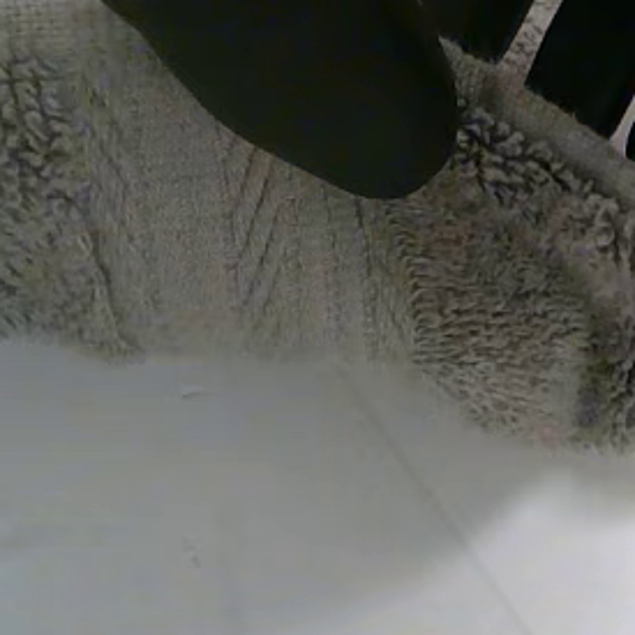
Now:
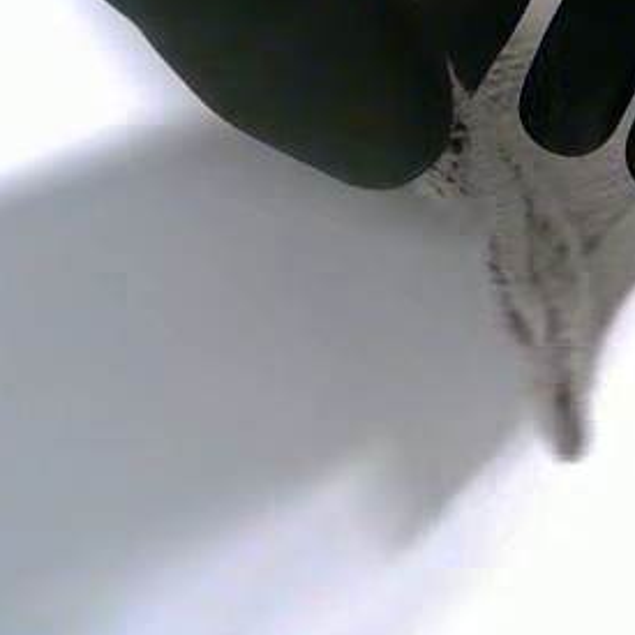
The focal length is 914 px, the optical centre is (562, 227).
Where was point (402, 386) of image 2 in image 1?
[537, 584]
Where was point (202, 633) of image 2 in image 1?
out of view
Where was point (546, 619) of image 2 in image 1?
out of view
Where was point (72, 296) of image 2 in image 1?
[83, 522]
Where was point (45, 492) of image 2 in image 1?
out of view
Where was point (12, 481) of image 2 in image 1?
out of view
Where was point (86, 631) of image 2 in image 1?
out of view
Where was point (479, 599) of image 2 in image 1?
out of view
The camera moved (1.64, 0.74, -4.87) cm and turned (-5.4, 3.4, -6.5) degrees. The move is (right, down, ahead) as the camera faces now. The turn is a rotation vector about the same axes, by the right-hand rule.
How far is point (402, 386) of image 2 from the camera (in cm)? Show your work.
In image 1: (537, 584)
Lens distortion: small
Without the rotation = (537, 584) rotated by (5.4, -3.4, 6.5) degrees = (450, 482)
Disparity in y = 482 − 386 = 96 px
Pixels from centre = 482 − 227 = 255 px
Depth = (focal length × move down − pixels from centre × move ahead) / disparity = (914 × 0.74 − 255 × (-4.87)) / 96 = (676.36 − (-1241.85)) / 96 = 1918.21 / 96 = 20.0 cm
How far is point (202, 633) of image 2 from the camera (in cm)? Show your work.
In image 1: out of view, so can't triangulate
Estimated depth ≈ 16.4 cm
